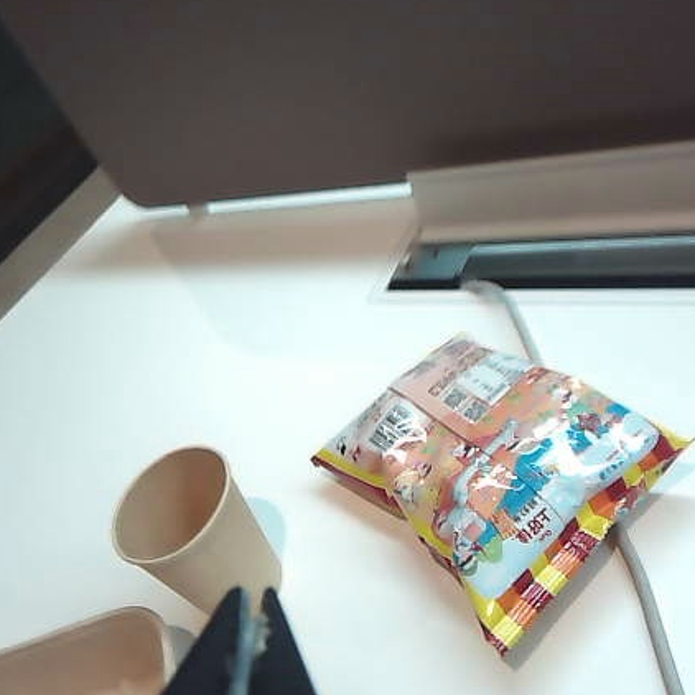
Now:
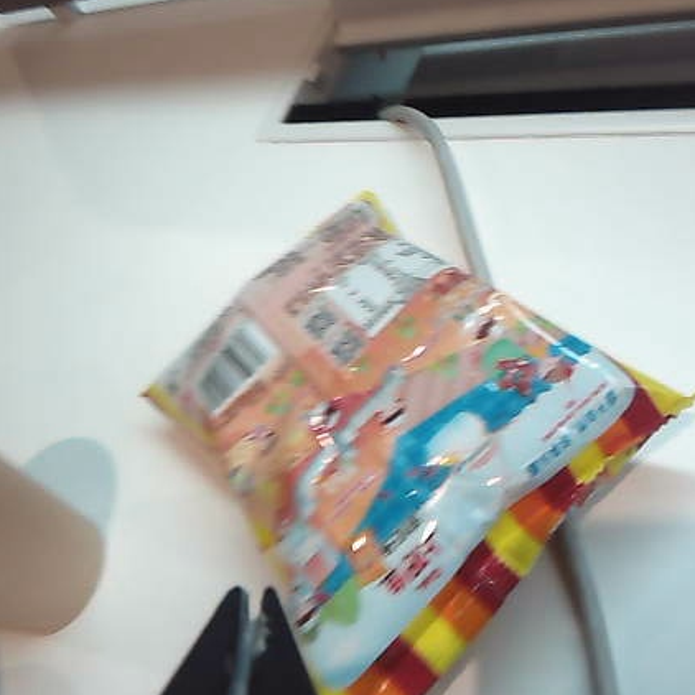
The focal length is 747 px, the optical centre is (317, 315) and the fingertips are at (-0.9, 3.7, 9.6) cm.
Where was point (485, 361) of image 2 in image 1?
[568, 415]
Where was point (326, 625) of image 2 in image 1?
[481, 563]
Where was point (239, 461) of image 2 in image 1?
[404, 484]
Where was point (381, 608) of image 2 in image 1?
[515, 552]
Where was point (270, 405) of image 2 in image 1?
[424, 448]
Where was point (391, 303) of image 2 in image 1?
[502, 386]
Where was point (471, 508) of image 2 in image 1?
[567, 496]
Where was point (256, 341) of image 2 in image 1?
[409, 412]
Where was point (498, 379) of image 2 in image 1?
[577, 425]
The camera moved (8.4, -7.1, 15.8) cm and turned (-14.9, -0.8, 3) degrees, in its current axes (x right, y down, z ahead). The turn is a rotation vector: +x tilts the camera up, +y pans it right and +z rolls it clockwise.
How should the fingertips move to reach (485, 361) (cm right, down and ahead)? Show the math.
In image 1: (568, 415)
Lens distortion: small
Corrected for the turn = (568, 415) rotated by (14.9, 0.8, -3) degrees = (580, 206)
Parallax in y = 206 - 361 = -155 px
Pixels from centre = 206 - 315 = -109 px
Depth = (focal length × move down - pixels from centre × move ahead) / parallax = (747 × (-7.1) - (-109) × 15.8) / (-155) = (-5303.7 - (-1722.2)) / (-155) = -3581.5 / (-155) = 23.1 cm
Right of the camera = (x - centre x) × depth / focal length = (485 - 317) × 23.1 / 747 = 5.2 cm
Down from the camera = (y - centre y) × depth / focal length = (361 - 315) × 23.1 / 747 = 1.4 cm
Offset = (right, down, depth) - fingertips = (5.2, 1.4, 23.1) - (-0.9, 3.7, 9.6) = (6.1, -2.3, 13.5) cm
Would closing now pinch that exact spot? no
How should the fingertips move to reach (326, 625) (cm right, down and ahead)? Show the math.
In image 1: (481, 563)
Lens distortion: small
Corrected for the turn = (481, 563) rotated by (14.9, 0.8, -3) degrees = (491, 352)
Parallax in y = 352 - 625 = -273 px
Pixels from centre = 352 - 315 = 37 px
Depth = (focal length × move down - pixels from centre × move ahead) / parallax = (747 × (-7.1) - 37 × 15.8) / (-273) = (-5303.7 - 584.6) / (-273) = -5888.3 / (-273) = 21.6 cm
Right of the camera = (x - centre x) × depth / focal length = (326 - 317) × 21.6 / 747 = 0.3 cm
Down from the camera = (y - centre y) × depth / focal length = (625 - 315) × 21.6 / 747 = 9.0 cm
Offset = (right, down, depth) - fingertips = (0.3, 9.0, 21.6) - (-0.9, 3.7, 9.6) = (1.2, 5.3, 12.0) cm
Would closing now pinch that exact spot? no
